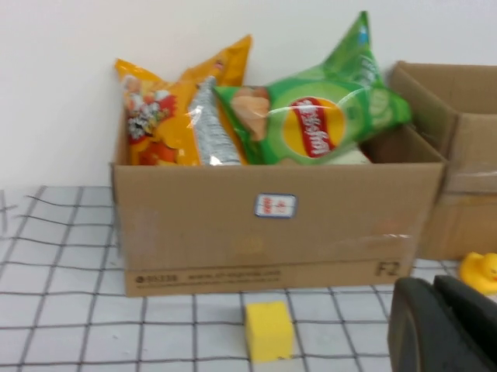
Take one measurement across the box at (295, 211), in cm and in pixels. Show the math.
Actual size: about 29.2 cm
Edge pixels: (116, 208), (427, 214)
Size in pixels = sqrt((427 - 116)^2 + (214 - 208)^2) = 311 px
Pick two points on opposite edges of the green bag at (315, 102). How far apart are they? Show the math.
Actual size: about 15.2 cm
Edge pixels: (242, 140), (378, 70)
Size in pixels = sqrt((378 - 242)^2 + (140 - 70)^2) = 153 px
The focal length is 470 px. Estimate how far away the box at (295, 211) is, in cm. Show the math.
Depth = focal length * actual size / size in pixels = 470 * 29.2 / 311 = 44.1 cm
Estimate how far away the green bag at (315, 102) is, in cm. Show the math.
Depth = focal length * actual size / size in pixels = 470 * 15.2 / 153 = 46.7 cm
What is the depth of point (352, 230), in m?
0.456
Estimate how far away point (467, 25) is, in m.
0.598
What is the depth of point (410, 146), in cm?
50.5
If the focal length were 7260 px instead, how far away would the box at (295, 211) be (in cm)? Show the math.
Depth = focal length * actual size / size in pixels = 7260 * 29.2 / 311 = 681.6 cm
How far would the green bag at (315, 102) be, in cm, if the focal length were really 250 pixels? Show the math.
Depth = focal length * actual size / size in pixels = 250 * 15.2 / 153 = 24.8 cm
